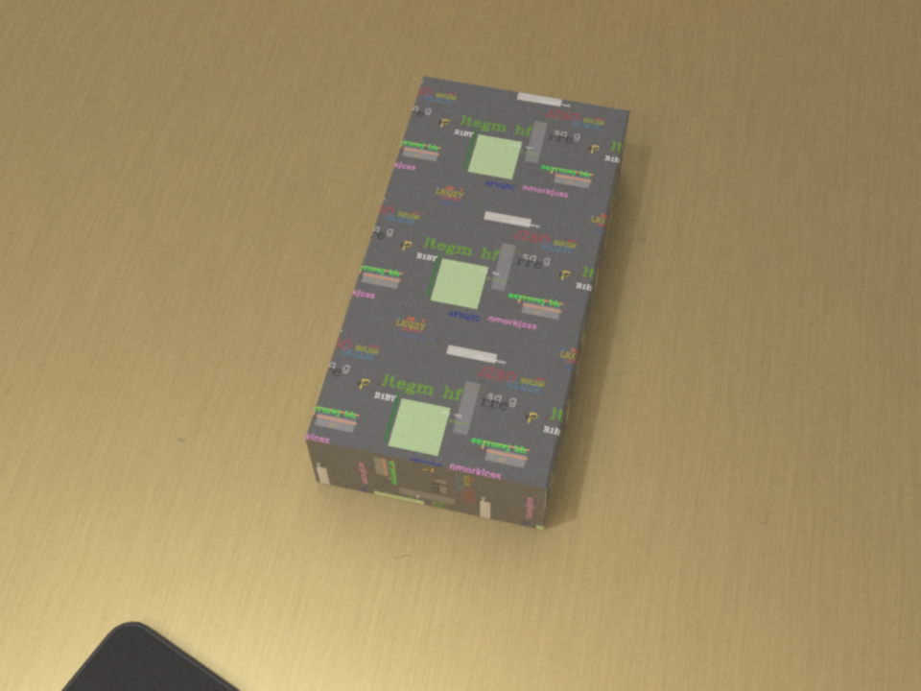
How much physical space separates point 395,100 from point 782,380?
21.6cm

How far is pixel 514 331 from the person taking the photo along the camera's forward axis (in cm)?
49.2

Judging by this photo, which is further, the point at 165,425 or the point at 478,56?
the point at 478,56

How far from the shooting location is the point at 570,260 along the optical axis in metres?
0.508

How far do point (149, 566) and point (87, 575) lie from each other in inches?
0.89

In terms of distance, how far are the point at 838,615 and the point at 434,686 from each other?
14.8 cm

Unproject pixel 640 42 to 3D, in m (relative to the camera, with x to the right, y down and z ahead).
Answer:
(0.084, -0.142, 0.615)

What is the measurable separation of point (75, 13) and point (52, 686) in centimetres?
32.7

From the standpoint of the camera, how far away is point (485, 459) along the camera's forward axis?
46.6cm

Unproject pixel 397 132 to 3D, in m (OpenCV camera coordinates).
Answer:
(-0.028, -0.095, 0.591)

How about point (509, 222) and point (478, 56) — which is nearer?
point (509, 222)

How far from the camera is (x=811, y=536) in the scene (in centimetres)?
49.0

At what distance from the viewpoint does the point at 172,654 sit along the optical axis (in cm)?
46.3

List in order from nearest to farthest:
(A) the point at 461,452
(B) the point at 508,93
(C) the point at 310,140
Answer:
(A) the point at 461,452
(B) the point at 508,93
(C) the point at 310,140

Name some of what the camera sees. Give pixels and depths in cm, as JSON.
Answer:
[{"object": "box", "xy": [472, 303], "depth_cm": 49.8}]

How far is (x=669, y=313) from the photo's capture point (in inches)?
21.28

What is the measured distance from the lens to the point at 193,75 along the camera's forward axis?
0.610m

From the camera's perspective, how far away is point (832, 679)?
1.520ft
